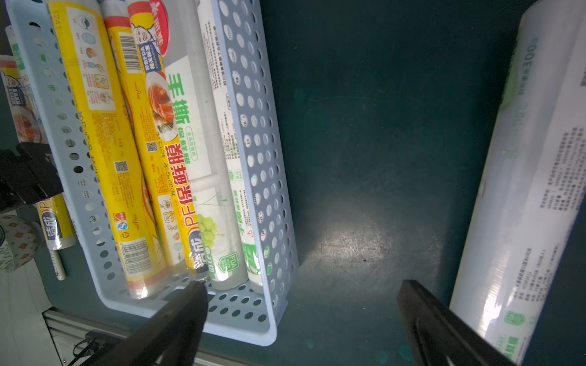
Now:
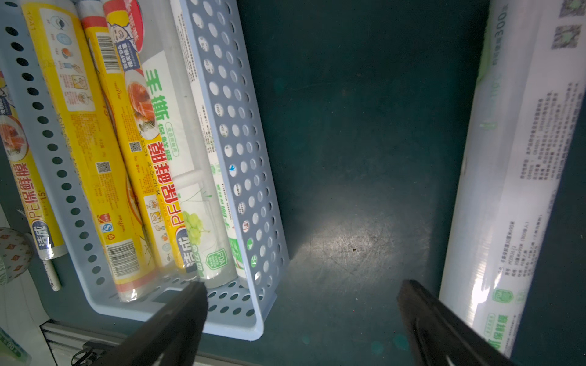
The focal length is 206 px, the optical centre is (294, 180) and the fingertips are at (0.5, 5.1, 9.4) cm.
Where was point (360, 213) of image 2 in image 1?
[373, 226]
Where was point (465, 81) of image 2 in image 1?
[487, 105]
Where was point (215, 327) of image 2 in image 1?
[226, 330]
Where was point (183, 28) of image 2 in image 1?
[209, 36]
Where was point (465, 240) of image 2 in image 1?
[479, 261]
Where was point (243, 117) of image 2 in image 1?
[264, 126]
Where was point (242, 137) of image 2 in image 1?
[263, 146]
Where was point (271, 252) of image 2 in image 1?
[284, 259]
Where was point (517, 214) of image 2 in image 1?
[534, 241]
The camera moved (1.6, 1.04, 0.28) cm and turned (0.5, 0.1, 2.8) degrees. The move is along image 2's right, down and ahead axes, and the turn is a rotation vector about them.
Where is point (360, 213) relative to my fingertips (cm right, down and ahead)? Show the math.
In image 1: (373, 226)
Lens distortion: small
With the camera's turn undone = (373, 226) rotated by (-0.5, -0.1, -2.8) degrees = (375, 224)
Disparity in x = 375 - 360 = 15 px
Pixels from centre = 375 - 294 = 81 px
Depth = (focal length · move right - pixels from centre · move ahead) / disparity = (206 · 1.6 - 81 · 0.28) / 15 = (329.6 - 22.68) / 15 = 306.92 / 15 = 20.5 cm
Right of the camera ≈ 6.6 cm
Down from the camera ≈ 3.1 cm
Offset = (right, down, depth) - fingertips = (6.6, 3.1, 20.5) - (0.5, 5.1, 9.4) = (6.1, -2.0, 11.1) cm
Would closing now pinch that exact spot? no
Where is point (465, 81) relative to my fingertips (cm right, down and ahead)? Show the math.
In image 1: (487, 105)
Lens distortion: small
With the camera's turn undone = (487, 105) rotated by (-0.5, -0.1, -2.8) degrees = (482, 98)
Disparity in x = 482 - 465 = 17 px
Pixels from centre = 482 - 294 = 188 px
Depth = (focal length · move right - pixels from centre · move ahead) / disparity = (206 · 1.6 - 188 · 0.28) / 17 = (329.6 - 52.64) / 17 = 276.96 / 17 = 16.3 cm
Right of the camera ≈ 13.6 cm
Down from the camera ≈ -7.3 cm
Offset = (right, down, depth) - fingertips = (13.6, -7.3, 16.3) - (0.5, 5.1, 9.4) = (13.1, -12.4, 6.9) cm
Would closing now pinch that exact spot? no
